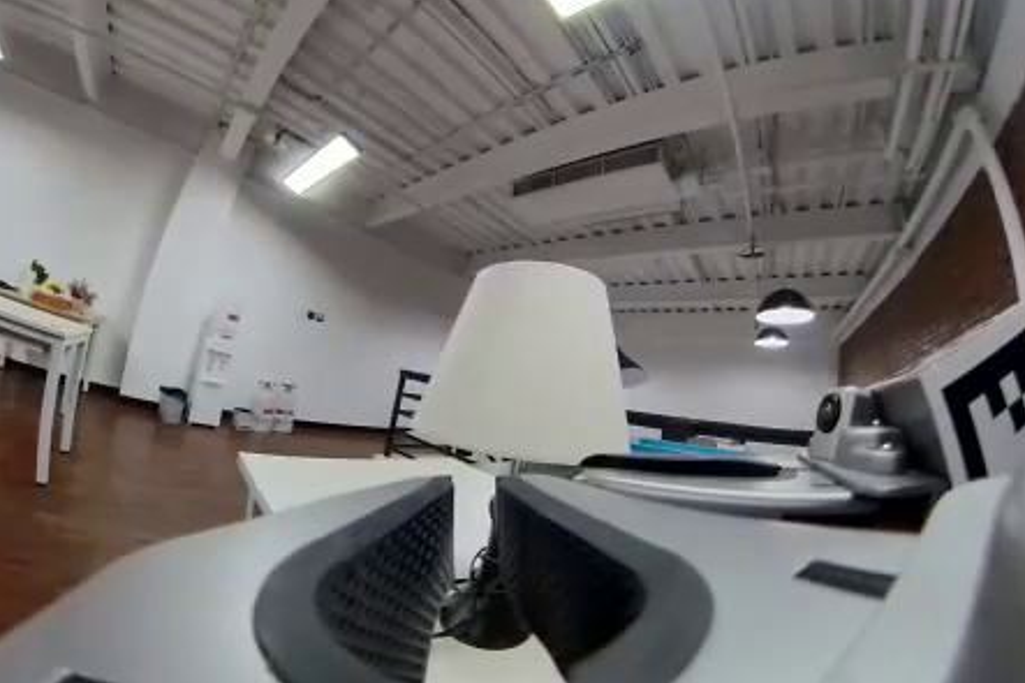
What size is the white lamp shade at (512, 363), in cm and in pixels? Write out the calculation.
Real span ≈ 15.1 cm
Edges: (438, 363), (616, 363)
Span in pixels = 616 − 438 = 178 px
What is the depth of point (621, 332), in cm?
542.8
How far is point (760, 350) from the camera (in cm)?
408.2
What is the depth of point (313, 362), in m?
3.713
